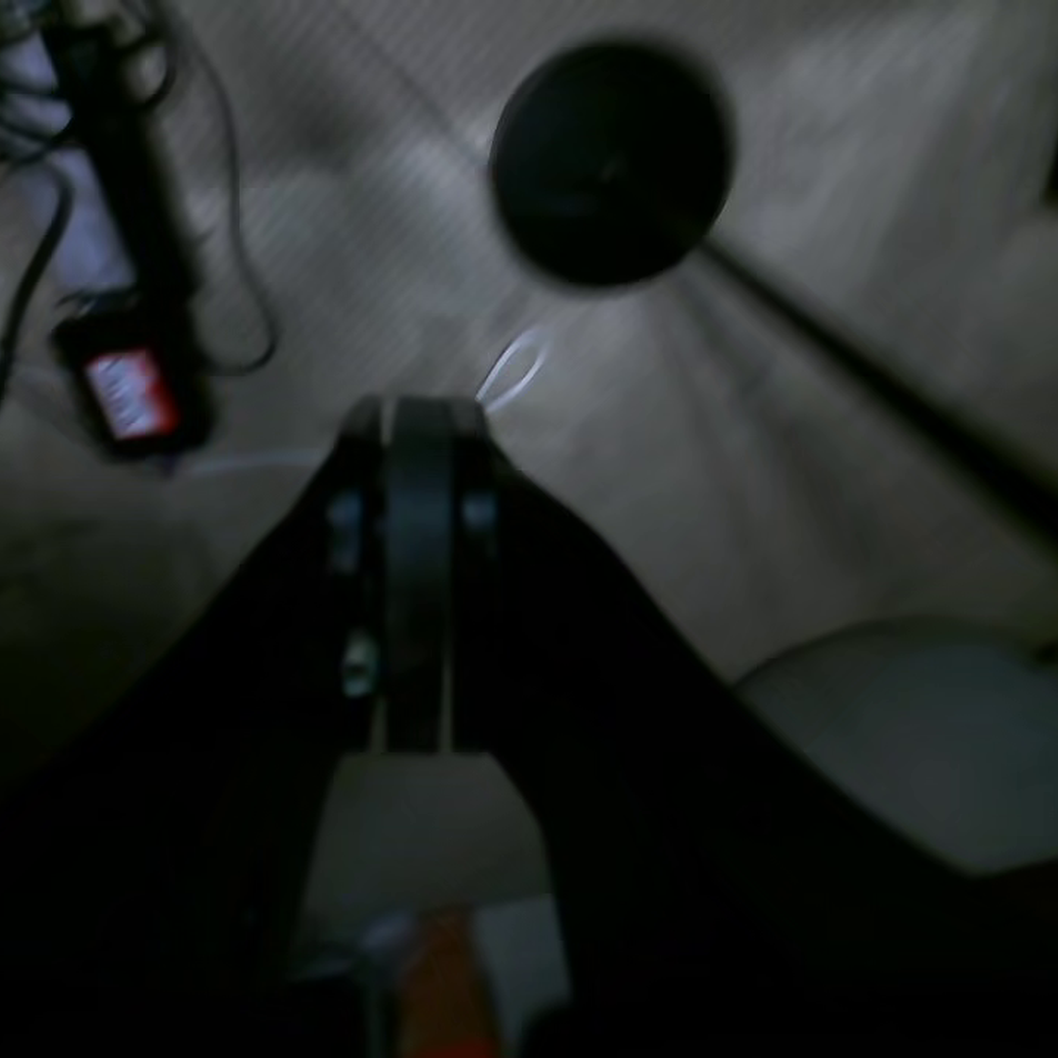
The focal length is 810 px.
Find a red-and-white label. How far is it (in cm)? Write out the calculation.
Position in the image: (124, 372)
Endpoints: (113, 353), (151, 436)
Size in pixels = √((151 - 113)² + (436 - 353)²) = 91 px
Physical size ≈ 7.4 cm
Depth = focal length × physical size / size in pixels = 810 × 7.4 / 91 = 65.9 cm
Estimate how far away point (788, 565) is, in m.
1.024
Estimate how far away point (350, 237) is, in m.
0.695
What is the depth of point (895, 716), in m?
1.001
